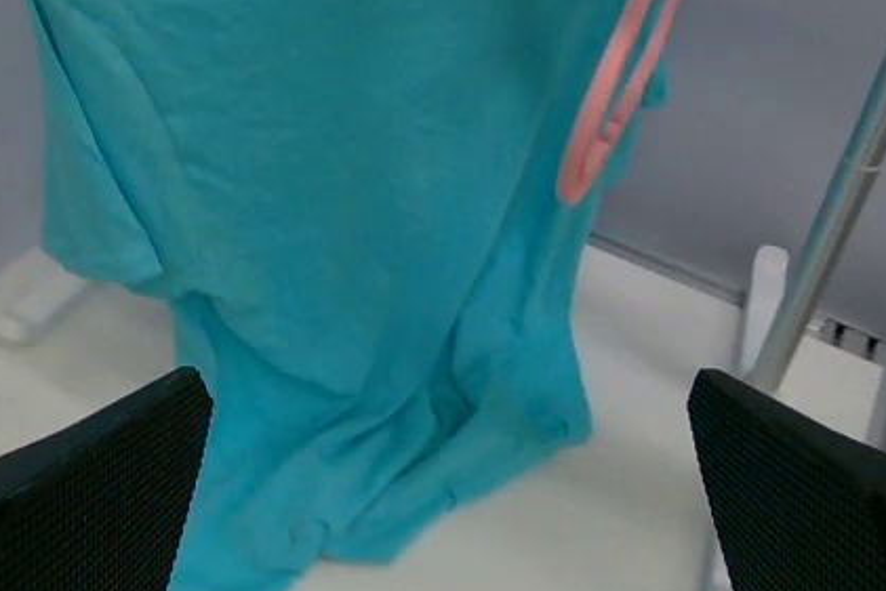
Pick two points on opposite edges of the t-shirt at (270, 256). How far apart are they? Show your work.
Real span ≈ 39.2 cm
Edges: (48, 248), (576, 267)
Span in the image = √((576 - 48)² + (267 - 248)²) = 528 px
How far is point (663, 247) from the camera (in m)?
0.805
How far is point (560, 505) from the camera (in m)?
0.590
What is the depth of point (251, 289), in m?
0.542
